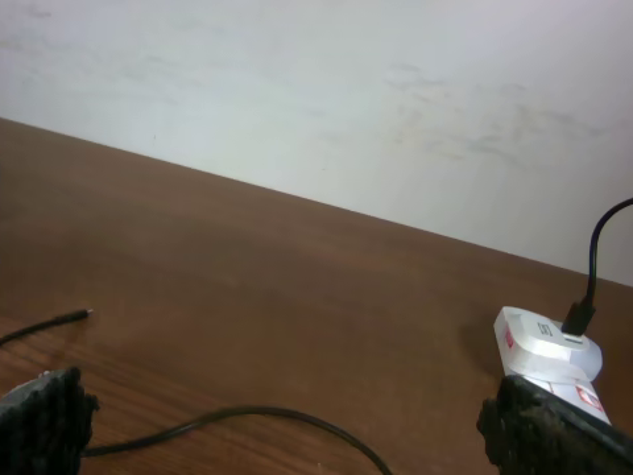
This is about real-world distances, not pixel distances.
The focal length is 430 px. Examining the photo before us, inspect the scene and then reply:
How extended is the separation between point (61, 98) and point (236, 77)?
0.296 m

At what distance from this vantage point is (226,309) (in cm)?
38.3

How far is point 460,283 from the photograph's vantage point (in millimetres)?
515

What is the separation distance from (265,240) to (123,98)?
337mm

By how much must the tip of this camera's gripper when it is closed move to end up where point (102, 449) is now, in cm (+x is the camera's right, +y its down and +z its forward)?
(-12.2, 9.1, 15.1)

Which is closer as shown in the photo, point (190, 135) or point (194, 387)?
point (194, 387)

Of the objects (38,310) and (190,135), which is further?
(190,135)

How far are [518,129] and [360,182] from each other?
210 millimetres

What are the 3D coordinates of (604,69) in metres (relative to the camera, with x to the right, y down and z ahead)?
(0.330, -0.193, 0.504)

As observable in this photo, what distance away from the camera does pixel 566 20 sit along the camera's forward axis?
0.490 m

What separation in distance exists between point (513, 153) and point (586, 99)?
0.315 feet

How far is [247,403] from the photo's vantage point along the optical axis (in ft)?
0.980

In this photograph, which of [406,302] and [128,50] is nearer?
[406,302]

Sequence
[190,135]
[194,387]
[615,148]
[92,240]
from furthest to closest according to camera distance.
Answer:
[190,135] > [615,148] > [92,240] > [194,387]

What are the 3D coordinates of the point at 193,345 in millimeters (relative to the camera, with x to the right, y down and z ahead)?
(-98, 85, 335)

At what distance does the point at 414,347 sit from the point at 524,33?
0.384 meters

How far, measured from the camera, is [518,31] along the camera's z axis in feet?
1.651

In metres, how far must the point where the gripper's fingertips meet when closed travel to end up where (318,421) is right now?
0.223

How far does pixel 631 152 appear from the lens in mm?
535

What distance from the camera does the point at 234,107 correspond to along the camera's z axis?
603 millimetres

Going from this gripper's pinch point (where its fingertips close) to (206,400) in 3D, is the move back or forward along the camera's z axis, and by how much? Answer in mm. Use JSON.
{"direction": "forward", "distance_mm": 198}

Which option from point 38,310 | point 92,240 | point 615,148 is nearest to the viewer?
point 38,310

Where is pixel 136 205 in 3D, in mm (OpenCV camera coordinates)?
(-223, -40, 518)

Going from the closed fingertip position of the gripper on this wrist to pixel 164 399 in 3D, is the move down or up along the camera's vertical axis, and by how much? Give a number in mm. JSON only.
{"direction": "down", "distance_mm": 76}

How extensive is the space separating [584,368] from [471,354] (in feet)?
0.291

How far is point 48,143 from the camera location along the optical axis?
24.72 inches

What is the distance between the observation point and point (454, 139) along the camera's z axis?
56.7 cm
